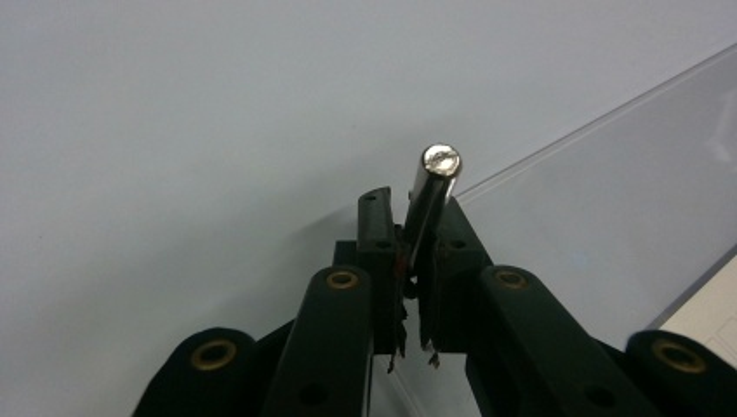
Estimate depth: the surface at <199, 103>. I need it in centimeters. Around 17.2 centimeters.
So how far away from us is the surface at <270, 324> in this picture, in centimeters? Somewhere near 14.5 centimeters.
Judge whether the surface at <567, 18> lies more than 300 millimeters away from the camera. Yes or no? No
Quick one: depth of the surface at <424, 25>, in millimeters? 199 millimeters.
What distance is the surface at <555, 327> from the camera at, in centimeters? It's 5.9 centimeters away.
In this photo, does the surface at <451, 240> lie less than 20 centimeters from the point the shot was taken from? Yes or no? Yes
